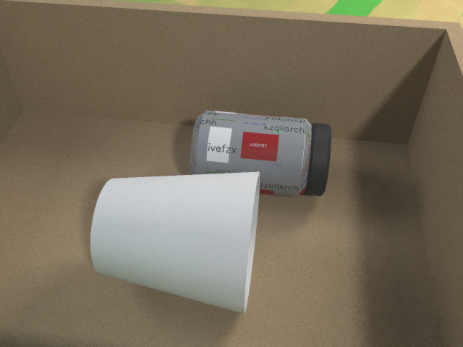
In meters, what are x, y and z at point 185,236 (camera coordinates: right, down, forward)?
(-0.026, 0.036, 0.283)

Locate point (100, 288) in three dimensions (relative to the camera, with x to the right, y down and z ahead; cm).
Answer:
(-9.2, 8.1, 34.7)

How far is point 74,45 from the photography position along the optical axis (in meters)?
0.43

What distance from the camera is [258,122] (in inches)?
14.91

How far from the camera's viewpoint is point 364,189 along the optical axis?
41.6 centimetres

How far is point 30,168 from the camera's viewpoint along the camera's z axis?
17.08 inches

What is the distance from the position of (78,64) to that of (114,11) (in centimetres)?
6.9

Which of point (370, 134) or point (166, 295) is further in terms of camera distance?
point (370, 134)

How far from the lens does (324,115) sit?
1.463ft

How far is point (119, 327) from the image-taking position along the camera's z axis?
12.81 inches

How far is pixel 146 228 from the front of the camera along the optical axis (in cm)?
28.9

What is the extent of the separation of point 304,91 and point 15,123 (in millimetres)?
279

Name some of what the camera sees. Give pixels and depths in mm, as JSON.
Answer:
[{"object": "cup", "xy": [180, 235], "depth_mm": 284}]

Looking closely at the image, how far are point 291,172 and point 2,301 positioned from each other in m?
0.22

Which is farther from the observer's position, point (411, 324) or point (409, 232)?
point (409, 232)

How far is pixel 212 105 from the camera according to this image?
45.5 cm

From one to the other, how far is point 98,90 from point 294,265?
0.810 feet

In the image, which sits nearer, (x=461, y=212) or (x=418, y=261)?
(x=461, y=212)
